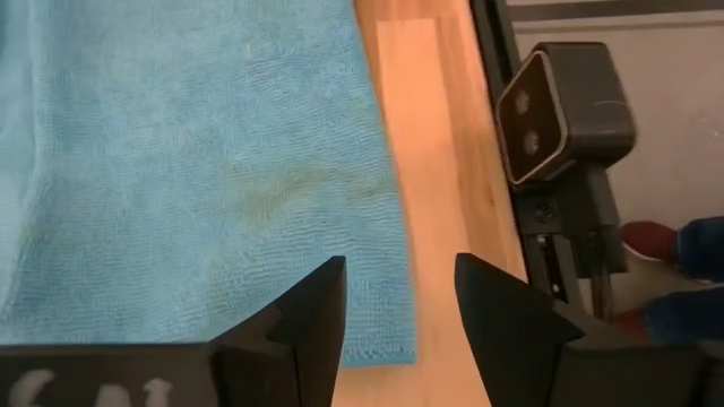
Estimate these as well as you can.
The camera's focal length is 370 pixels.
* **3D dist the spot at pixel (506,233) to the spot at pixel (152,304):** 158 mm.
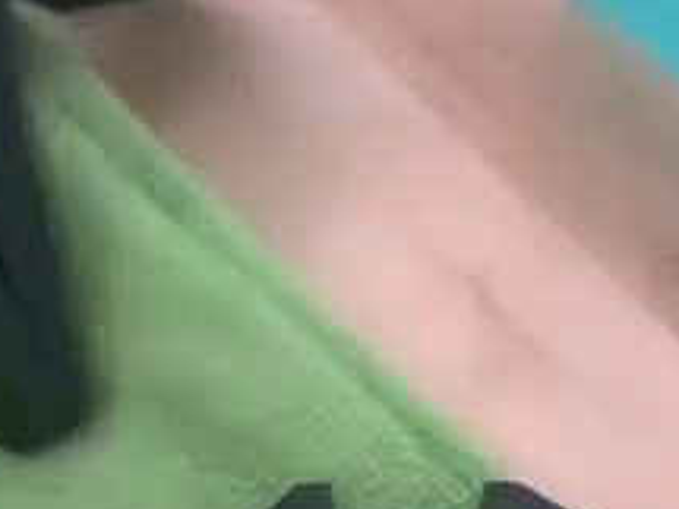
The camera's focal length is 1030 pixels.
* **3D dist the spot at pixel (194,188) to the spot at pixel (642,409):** 75 mm.
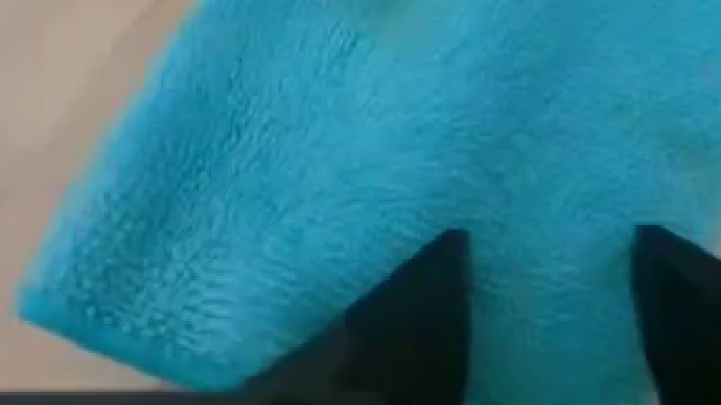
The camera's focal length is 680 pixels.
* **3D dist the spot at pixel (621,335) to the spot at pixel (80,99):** 109 mm.
